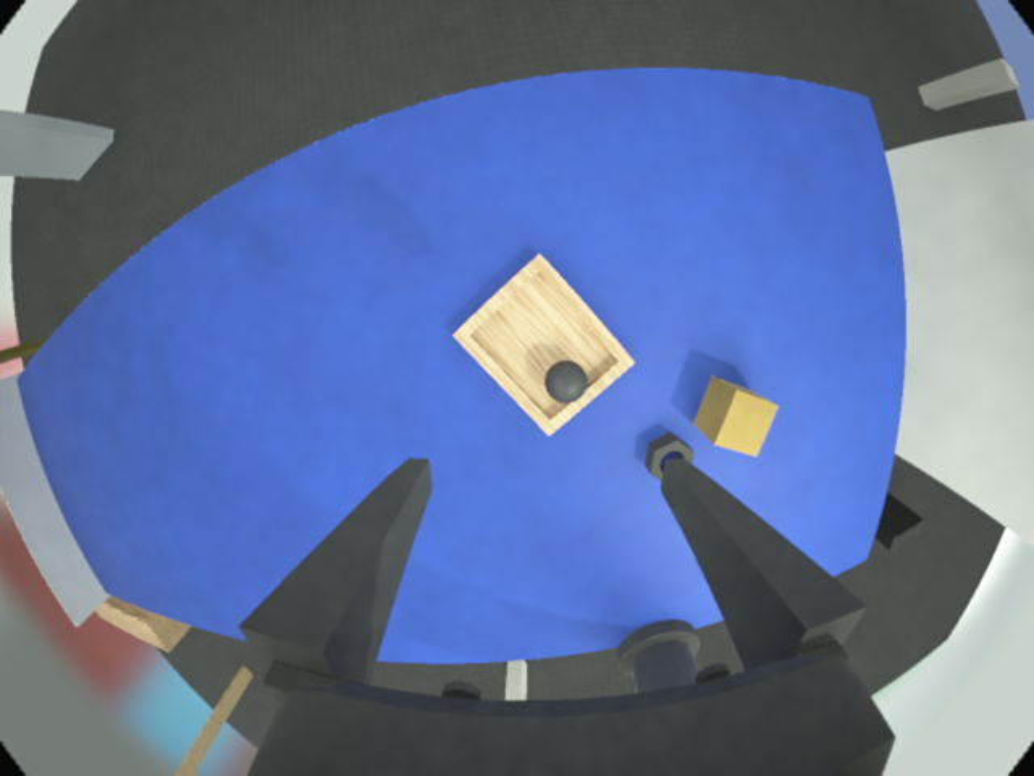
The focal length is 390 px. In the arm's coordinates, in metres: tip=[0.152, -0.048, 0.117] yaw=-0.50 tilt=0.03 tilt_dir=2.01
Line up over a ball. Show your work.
Ball: at (566, 382)
Where the gripper would land: (540, 376)
Offset right in the picture ~ 0.015 m
Offset up in the picture ~ 0.004 m
Picture right, in the arm's axes = (cos(yaw), sin(yaw)) = (cos(-0.50), sin(-0.50)) = (0.878, -0.479)
Picture up, in the arm's axes = (-sin(yaw), cos(yaw)) = (0.479, 0.878)
Move = offset right * picture right + offset up * picture up = 0.015 * (0.878, -0.479) + 0.004 * (0.479, 0.878) = (0.015, -0.004) m
New position = tip + move = (0.152, -0.048) + (0.015, -0.004) = (0.167, -0.052) m
Distance to move = sqrt(0.015**2 + (-0.004)**2) = 0.016 m
Lined up to begin with (within 0.02 m)? 0.016 < 0.02, so yes
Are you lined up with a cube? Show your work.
Cube: at (734, 417)
Where the gripper would land: (540, 376)
Offset right in the picture ~ 0.129 m
Offset up in the picture ~ -0.016 m
Picture right, in the arm's axes = (cos(yaw), sin(yaw)) = (cos(-0.50), sin(-0.50)) = (0.878, -0.479)
Picture up, in the arm's axes = (-sin(yaw), cos(yaw)) = (0.479, 0.878)
Move = offset right * picture right + offset up * picture up = 0.129 * (0.878, -0.479) + (-0.016) * (0.479, 0.878) = (0.106, -0.076) m
New position = tip + move = (0.152, -0.048) + (0.106, -0.076) = (0.258, -0.124) m
Distance to move = sqrt(0.106**2 + (-0.076)**2) = 0.130 m
Lined up (within 0.02 m)? 0.130 >= 0.02, so no
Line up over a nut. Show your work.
Nut: at (661, 448)
Where the gripper would land: (540, 376)
Offset right in the picture ~ 0.087 m
Offset up in the picture ~ -0.047 m
Picture right, in the arm's axes = (cos(yaw), sin(yaw)) = (cos(-0.50), sin(-0.50)) = (0.878, -0.479)
Picture up, in the arm's axes = (-sin(yaw), cos(yaw)) = (0.479, 0.878)
Move = offset right * picture right + offset up * picture up = 0.087 * (0.878, -0.479) + (-0.047) * (0.479, 0.878) = (0.054, -0.083) m
New position = tip + move = (0.152, -0.048) + (0.054, -0.083) = (0.206, -0.131) m
Distance to move = sqrt(0.054**2 + (-0.083)**2) = 0.099 m
Lined up to begin with (within 0.02 m)? 0.099 >= 0.02, so no
